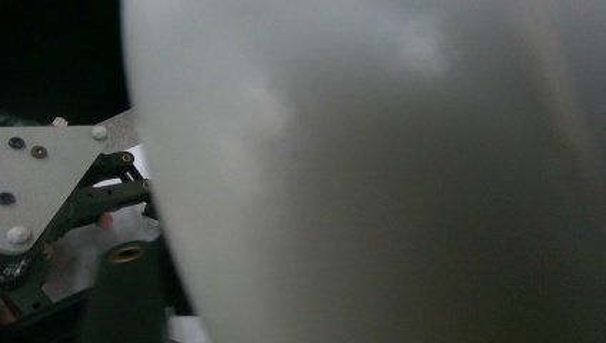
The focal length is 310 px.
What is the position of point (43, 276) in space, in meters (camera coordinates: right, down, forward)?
(-0.123, 0.050, 0.147)

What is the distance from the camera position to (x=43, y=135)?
0.120 m

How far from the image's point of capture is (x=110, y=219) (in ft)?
0.691

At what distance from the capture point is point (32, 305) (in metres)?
0.139

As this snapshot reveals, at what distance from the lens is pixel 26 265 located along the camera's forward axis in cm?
13.9

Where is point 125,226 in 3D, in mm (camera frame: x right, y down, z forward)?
(-131, 41, 228)

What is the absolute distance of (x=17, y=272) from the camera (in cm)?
13.6

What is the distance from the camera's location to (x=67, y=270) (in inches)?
8.21

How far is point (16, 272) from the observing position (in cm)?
13.5

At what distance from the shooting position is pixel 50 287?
0.200m

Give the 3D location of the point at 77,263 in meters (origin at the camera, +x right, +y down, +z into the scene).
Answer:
(-0.154, 0.064, 0.212)

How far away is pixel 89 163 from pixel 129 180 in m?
0.073

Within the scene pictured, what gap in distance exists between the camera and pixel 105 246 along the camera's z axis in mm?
221
